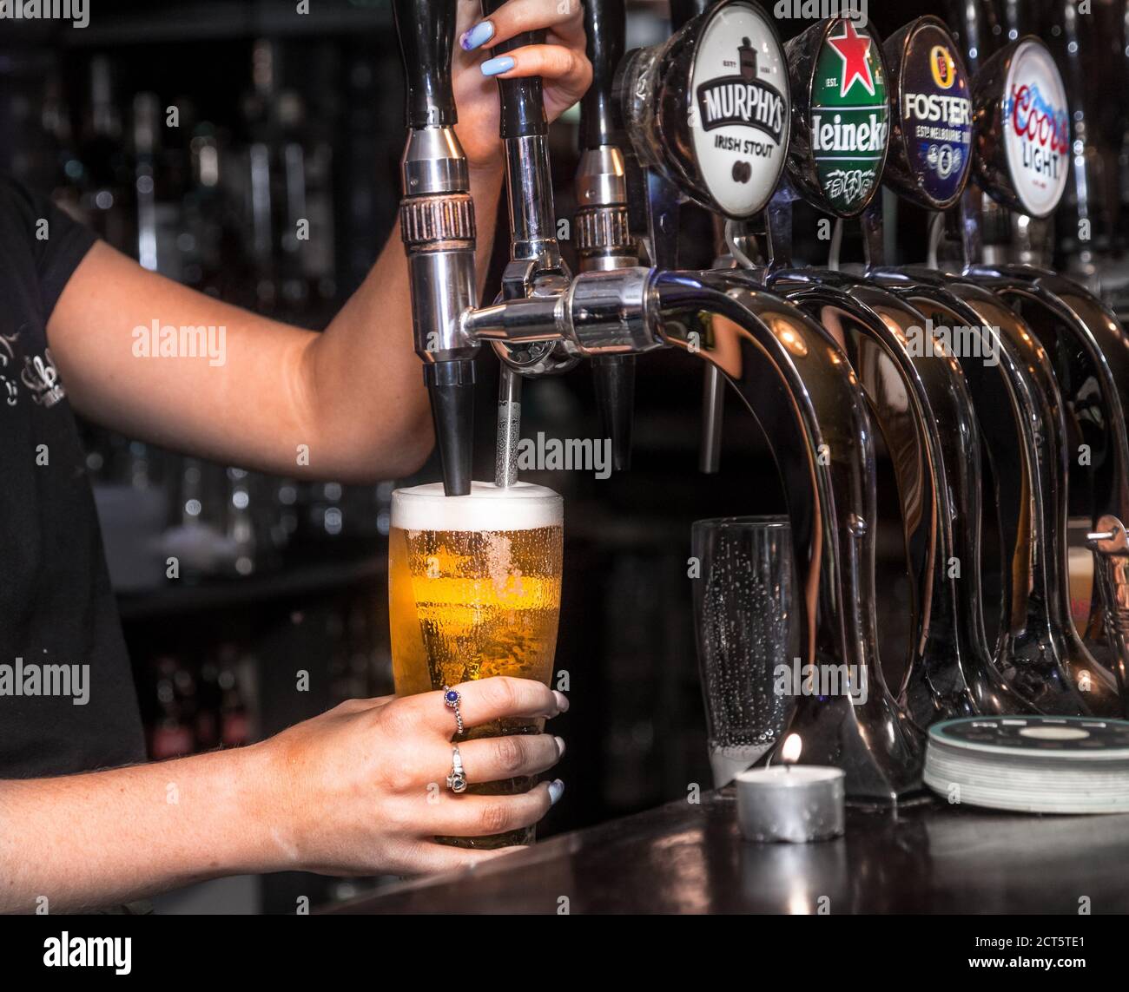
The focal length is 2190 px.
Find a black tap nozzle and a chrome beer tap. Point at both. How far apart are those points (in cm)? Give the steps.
Black tap nozzle: pixel (452, 420), depth ~ 94.8 cm
Chrome beer tap: pixel (894, 363), depth ~ 99.0 cm
Offset in the image plane ~ 20.0 cm
Depth offset = 99.0 - 94.8 = 4.2 cm
Straight-line distance = sqrt(offset in the image plane**2 + depth offset**2) = sqrt(20.0**2 + 4.2**2) = 20.4 cm
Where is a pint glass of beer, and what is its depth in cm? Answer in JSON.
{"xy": [477, 601], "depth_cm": 95.9}
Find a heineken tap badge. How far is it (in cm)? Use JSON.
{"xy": [838, 114], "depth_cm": 102.6}
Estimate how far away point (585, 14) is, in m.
1.05
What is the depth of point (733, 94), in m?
0.97
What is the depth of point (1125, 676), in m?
1.00
